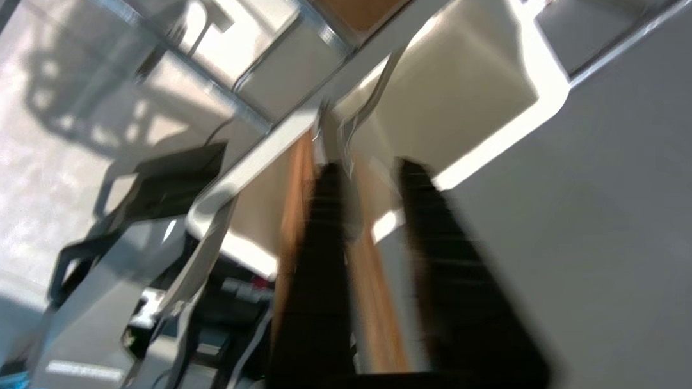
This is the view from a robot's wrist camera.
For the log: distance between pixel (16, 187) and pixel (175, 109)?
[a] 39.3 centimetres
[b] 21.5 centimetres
[a]
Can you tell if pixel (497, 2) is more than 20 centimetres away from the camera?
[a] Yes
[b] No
[b]
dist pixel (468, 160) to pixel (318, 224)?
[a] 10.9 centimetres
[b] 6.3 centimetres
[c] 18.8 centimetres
[a]
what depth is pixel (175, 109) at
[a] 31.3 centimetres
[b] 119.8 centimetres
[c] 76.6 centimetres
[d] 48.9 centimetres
[c]
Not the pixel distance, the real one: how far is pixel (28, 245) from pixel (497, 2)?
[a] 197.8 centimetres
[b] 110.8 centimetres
[b]
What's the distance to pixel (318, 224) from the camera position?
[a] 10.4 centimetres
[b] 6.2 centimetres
[a]
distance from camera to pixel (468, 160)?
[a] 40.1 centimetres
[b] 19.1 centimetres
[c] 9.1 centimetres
[b]
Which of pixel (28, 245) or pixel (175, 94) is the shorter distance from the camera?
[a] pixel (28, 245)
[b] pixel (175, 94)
[b]
